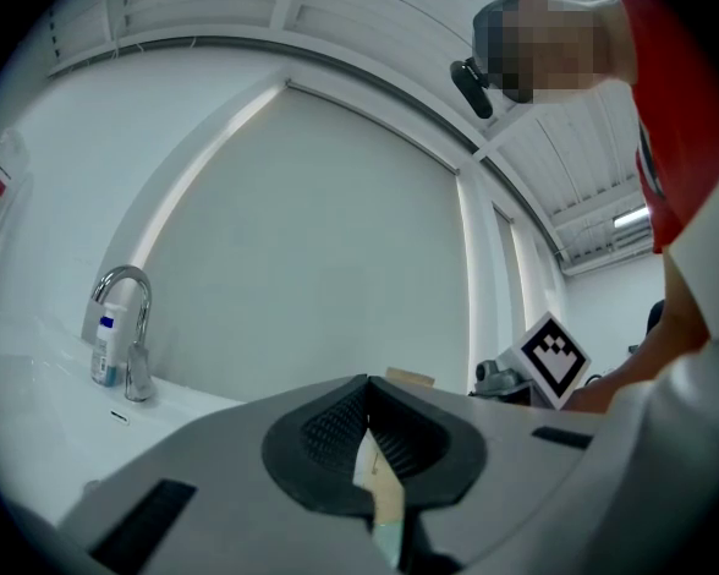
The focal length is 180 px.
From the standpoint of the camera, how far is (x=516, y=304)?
1.35 metres

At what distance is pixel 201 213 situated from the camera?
52.7 centimetres

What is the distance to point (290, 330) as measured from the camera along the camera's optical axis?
58.4cm

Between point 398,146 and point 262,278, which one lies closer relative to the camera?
point 262,278

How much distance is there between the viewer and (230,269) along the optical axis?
21.39 inches

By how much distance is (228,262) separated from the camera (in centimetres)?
54.4

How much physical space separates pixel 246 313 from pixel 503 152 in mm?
2363

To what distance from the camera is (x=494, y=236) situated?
106.1 cm

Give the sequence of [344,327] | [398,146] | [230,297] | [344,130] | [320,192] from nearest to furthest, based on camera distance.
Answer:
1. [230,297]
2. [344,327]
3. [320,192]
4. [344,130]
5. [398,146]

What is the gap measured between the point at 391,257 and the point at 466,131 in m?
1.35

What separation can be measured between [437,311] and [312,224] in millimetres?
714

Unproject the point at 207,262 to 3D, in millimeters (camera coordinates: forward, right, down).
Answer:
(513, -505, -82)

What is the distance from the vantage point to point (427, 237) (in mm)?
979

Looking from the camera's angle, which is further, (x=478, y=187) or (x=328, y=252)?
(x=478, y=187)

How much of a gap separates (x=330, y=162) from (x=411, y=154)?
701 mm

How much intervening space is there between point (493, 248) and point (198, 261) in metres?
1.48

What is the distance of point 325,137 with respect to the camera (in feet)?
2.78

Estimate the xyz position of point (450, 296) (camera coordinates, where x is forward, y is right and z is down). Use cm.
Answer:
(95.5, 50.4, 5.2)

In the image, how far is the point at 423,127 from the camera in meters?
1.07

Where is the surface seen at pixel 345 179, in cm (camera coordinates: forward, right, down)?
(83.1, -7.2, -53.3)

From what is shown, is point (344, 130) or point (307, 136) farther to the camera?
point (344, 130)

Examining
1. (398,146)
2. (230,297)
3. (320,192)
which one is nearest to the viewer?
(230,297)

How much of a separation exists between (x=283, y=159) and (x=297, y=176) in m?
0.12
